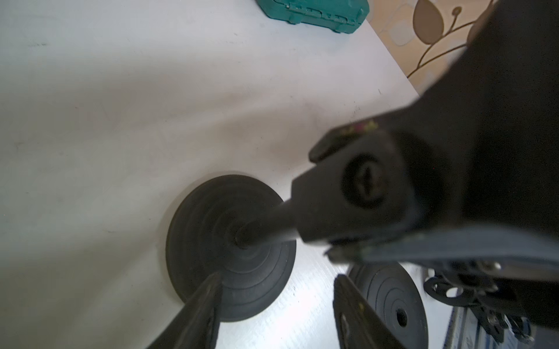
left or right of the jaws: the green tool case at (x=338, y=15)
right
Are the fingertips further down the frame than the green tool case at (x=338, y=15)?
yes
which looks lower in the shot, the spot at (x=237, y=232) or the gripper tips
the gripper tips
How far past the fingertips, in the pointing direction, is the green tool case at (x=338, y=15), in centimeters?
39.2
